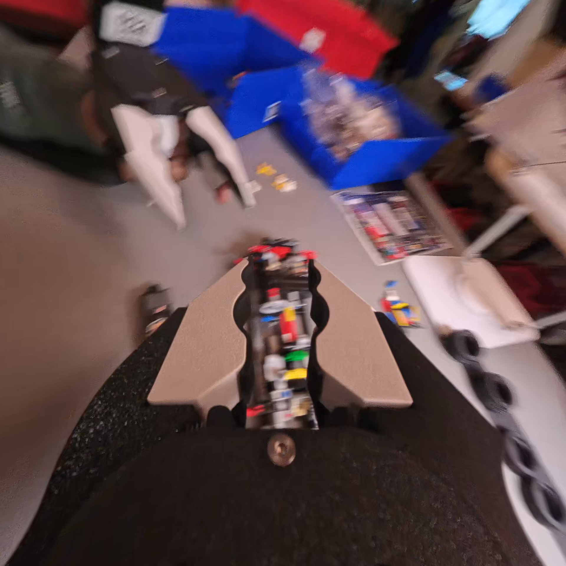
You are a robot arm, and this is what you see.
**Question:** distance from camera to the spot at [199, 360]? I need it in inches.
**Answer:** Its depth is about 2.9 in.

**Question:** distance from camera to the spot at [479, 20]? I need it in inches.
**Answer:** Its depth is about 156.4 in.

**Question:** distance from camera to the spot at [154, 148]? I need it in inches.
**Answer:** Its depth is about 7.5 in.

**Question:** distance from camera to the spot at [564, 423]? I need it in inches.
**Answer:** Its depth is about 12.8 in.

